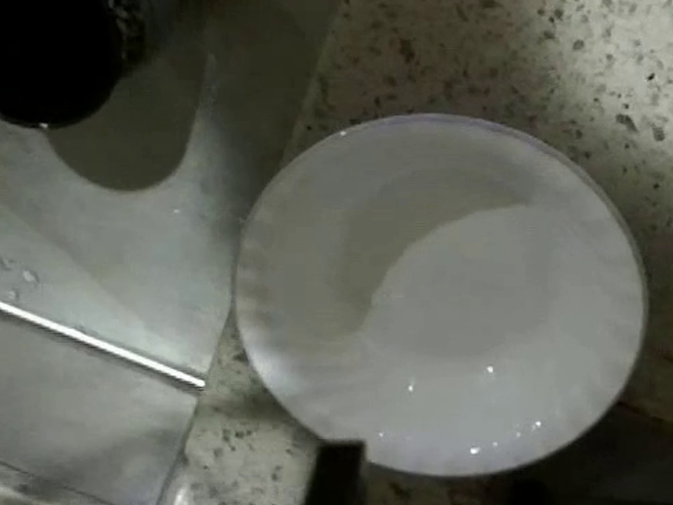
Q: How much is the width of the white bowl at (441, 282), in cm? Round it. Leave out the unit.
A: 18
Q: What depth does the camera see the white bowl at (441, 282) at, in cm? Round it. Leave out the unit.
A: 47
